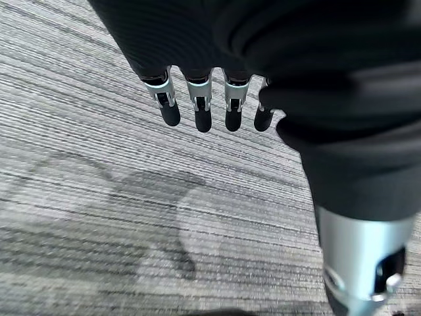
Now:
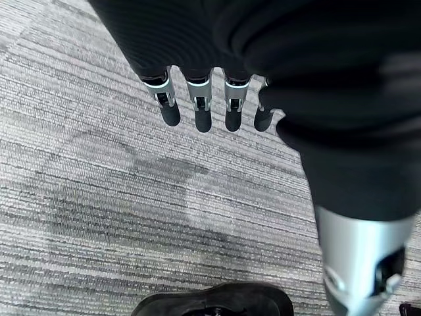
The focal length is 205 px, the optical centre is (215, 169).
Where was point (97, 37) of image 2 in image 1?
[26, 32]
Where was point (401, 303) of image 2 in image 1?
[393, 314]
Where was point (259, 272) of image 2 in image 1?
[228, 294]
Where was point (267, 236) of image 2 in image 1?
[235, 248]
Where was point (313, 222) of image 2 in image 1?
[287, 228]
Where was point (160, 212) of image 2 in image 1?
[93, 230]
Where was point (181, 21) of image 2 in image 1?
on the gripper
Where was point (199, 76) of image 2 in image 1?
on the gripper
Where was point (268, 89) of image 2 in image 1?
on the gripper
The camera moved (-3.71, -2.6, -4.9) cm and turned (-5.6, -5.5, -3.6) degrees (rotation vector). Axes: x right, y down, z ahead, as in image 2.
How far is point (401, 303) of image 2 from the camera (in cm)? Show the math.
Match in image 1: (393, 314)
Lens distortion: small
With the camera's turn undone = (393, 314) rotated by (5.6, 5.5, 3.6) degrees = (407, 308)
Disparity in x = 407 − 401 = 6 px, too small to triangulate
Depth by eye ≈ 42.1 cm
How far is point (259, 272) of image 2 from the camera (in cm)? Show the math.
Match in image 1: (228, 294)
Lens distortion: small
With the camera's turn undone = (228, 294) rotated by (5.6, 5.5, 3.6) degrees = (240, 270)
Disparity in x = 240 − 259 = -19 px
Pixels from centre = 240 − 215 = 25 px
Depth = (focal length × move right − pixels from centre × move ahead) ÷ disparity = (205 × (-3.71) − 25 × (-4.9)) ÷ (-19) = (-760.55 − (-122.5)) ÷ (-19) = -638.05 ÷ (-19) = 33.6 cm
